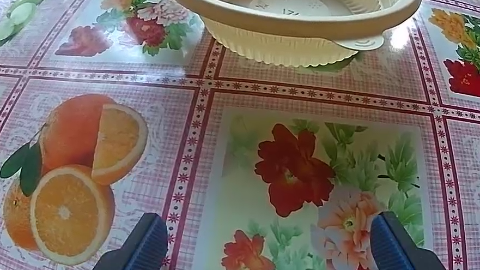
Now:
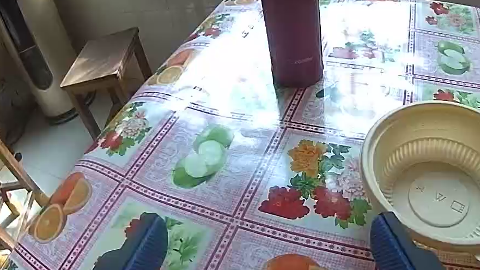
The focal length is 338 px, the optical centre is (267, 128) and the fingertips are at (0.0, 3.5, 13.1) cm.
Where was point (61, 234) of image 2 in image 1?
out of view
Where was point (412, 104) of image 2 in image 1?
out of view
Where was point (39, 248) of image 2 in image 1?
out of view
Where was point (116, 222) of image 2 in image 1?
out of view
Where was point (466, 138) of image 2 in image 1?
out of view
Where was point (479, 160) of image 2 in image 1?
out of view
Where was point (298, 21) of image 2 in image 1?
out of view
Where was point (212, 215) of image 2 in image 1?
[7, 71]
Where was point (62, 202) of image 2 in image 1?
out of view
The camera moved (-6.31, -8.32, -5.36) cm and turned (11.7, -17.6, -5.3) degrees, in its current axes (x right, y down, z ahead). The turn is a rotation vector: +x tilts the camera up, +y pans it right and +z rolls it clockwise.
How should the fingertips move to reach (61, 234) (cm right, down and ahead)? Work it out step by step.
Same point in image 1: out of view, so can't triangulate
Depth: about 26.3 cm
Right of the camera: about -19.4 cm
Down from the camera: about 10.0 cm
Offset = (right, down, depth) - fingertips = (-19.4, 10.0, 26.3) - (0.0, 3.5, 13.1) = (-19.4, 6.5, 13.2) cm
If I closed now, would that point be between the fingertips? no
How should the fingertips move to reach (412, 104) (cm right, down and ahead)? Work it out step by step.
Same point in image 1: out of view, so can't triangulate
Depth: about 27.0 cm
Right of the camera: about 12.4 cm
Down from the camera: about -2.0 cm
Offset = (right, down, depth) - fingertips = (12.4, -2.0, 27.0) - (0.0, 3.5, 13.1) = (12.4, -5.5, 13.9) cm
If I closed now, would that point be between the fingertips? no
